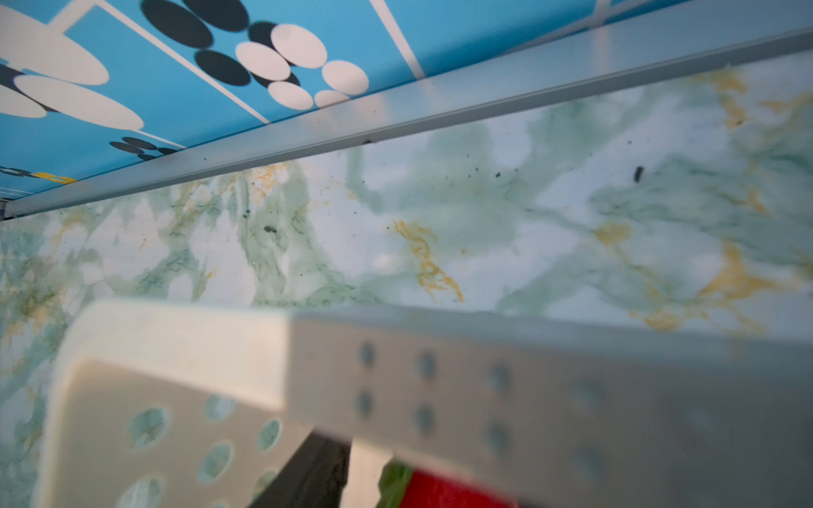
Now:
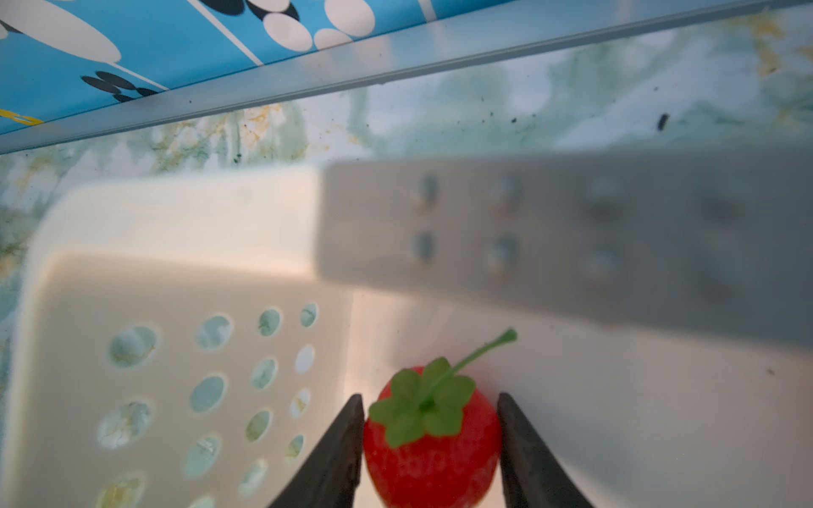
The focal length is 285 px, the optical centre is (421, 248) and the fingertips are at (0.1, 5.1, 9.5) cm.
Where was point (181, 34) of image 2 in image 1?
[196, 103]
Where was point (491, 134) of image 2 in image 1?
[477, 189]
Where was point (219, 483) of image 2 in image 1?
out of view
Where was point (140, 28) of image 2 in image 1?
[161, 101]
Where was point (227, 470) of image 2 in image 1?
out of view
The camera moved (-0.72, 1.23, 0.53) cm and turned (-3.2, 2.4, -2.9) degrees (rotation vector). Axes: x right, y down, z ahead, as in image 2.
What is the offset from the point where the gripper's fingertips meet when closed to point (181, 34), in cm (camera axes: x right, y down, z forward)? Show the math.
Same point in image 1: (196, 103)
Lens distortion: small, but non-square pixels can throw off triangulation
Estimated depth ≈ 16.5 cm
Right of the camera ≈ -14.0 cm
Down from the camera ≈ -11.6 cm
From the fingertips = (right, down, depth) - fingertips = (-14.0, -11.6, 16.5) - (0.1, 5.1, 9.5) = (-14.1, -16.7, 7.0) cm
Between the fingers? no
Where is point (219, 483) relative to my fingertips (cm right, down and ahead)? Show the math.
Same point in image 1: out of view, so can't triangulate
Estimated depth ≈ 7.6 cm
Right of the camera ≈ -5.4 cm
Down from the camera ≈ 5.8 cm
From the fingertips = (right, down, depth) - fingertips = (-5.4, 5.8, 7.6) - (0.1, 5.1, 9.5) = (-5.5, 0.7, -1.9) cm
Between the fingers? no
